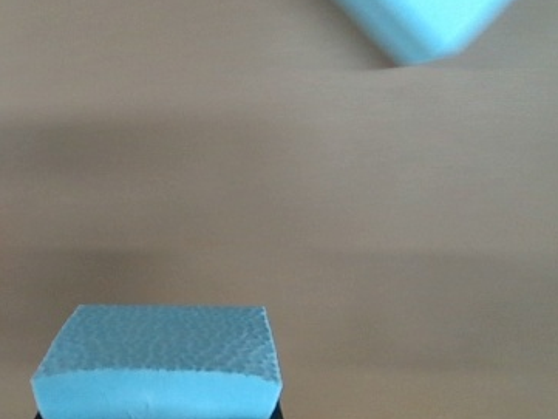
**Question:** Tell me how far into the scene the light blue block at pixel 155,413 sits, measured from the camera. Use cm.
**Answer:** 13.1

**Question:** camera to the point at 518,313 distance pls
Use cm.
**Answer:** 33.0

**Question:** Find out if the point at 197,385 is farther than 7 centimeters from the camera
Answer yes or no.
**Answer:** Yes

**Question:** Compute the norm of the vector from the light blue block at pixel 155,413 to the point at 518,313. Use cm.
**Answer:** 25.0

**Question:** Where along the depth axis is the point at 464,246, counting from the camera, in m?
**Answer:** 0.323

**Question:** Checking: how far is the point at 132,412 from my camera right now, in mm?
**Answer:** 131

